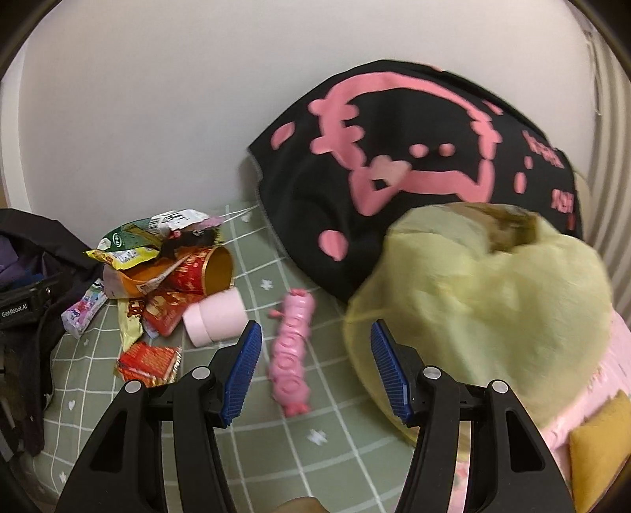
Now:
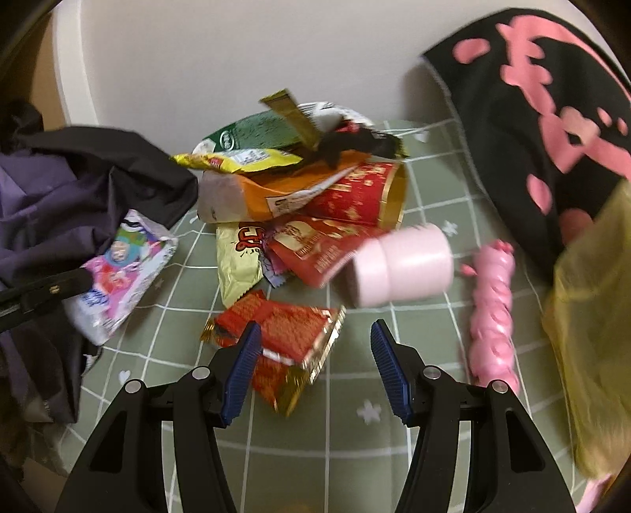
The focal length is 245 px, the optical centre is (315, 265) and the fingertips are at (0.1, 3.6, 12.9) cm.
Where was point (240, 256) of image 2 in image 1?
[129, 320]
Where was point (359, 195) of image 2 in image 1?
[191, 274]
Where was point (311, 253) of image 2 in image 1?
[162, 316]
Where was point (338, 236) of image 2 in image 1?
[176, 303]
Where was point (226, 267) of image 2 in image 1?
[123, 328]
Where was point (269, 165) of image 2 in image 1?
[138, 262]
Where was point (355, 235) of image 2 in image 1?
[184, 302]
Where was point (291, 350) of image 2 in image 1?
[155, 372]
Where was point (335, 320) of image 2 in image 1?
[176, 355]
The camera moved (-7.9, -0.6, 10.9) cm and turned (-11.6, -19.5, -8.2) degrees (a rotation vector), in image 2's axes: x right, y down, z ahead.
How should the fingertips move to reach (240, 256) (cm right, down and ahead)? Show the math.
In image 1: (129, 320)
Lens distortion: too large to triangulate
Depth by eye ≈ 17.8 cm
Right of the camera ≈ -5.6 cm
Down from the camera ≈ -0.7 cm
Offset = (right, down, depth) - fingertips = (-5.6, -0.7, 17.8) - (0.1, 3.6, 12.9) = (-5.7, -4.3, 4.9) cm
If I closed now, would that point be between the fingertips? no
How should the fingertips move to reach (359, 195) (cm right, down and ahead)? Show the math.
In image 1: (191, 274)
Lens distortion: too large to triangulate
Depth by eye ≈ 16.8 cm
Right of the camera ≈ 3.1 cm
Down from the camera ≈ -5.0 cm
Offset = (right, down, depth) - fingertips = (3.1, -5.0, 16.8) - (0.1, 3.6, 12.9) = (3.0, -8.6, 3.9) cm
If I closed now, would that point be between the fingertips? no
